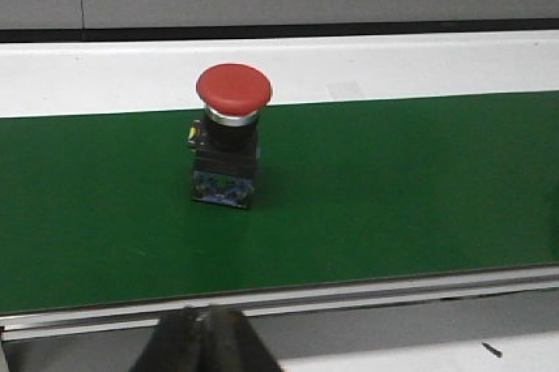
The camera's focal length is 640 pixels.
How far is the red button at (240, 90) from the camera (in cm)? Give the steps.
True size ≈ 3.7 cm
Opposite edges: (197, 90), (271, 90)
Size in the image = 271 - 197 = 74 px
Depth = focal length · true size / size in the image = 640 · 3.7 / 74 = 32.0 cm
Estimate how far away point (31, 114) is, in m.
0.525
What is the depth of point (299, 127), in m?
0.426
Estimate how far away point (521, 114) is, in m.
0.453
